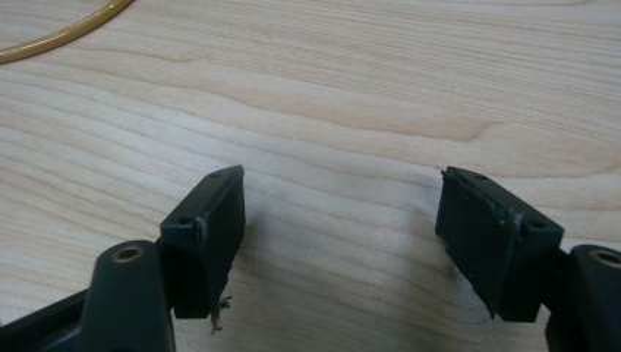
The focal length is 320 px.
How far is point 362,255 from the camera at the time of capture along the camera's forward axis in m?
0.104

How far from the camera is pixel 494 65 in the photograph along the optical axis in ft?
0.484

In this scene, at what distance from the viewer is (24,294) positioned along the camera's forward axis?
100 millimetres

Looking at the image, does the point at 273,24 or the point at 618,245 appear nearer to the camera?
the point at 618,245

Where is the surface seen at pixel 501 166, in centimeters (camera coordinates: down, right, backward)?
(-0.3, 7.3, -12.1)

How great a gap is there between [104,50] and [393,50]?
142mm

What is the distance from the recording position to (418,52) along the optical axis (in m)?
0.153

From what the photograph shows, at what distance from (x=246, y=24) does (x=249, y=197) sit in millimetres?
101

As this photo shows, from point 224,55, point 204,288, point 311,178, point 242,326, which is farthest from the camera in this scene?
point 224,55

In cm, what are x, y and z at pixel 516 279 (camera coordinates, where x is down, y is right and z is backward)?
(2.2, 4.3, -6.6)

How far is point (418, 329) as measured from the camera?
9.3cm

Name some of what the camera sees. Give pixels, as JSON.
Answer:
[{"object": "gold wire stand", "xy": [66, 34]}]

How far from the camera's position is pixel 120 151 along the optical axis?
0.126m

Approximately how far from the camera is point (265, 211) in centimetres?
11.2

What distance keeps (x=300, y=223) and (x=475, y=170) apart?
0.068 m

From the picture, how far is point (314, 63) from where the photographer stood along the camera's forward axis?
150 millimetres

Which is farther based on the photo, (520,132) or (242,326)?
(520,132)

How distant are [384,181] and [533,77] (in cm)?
9.1
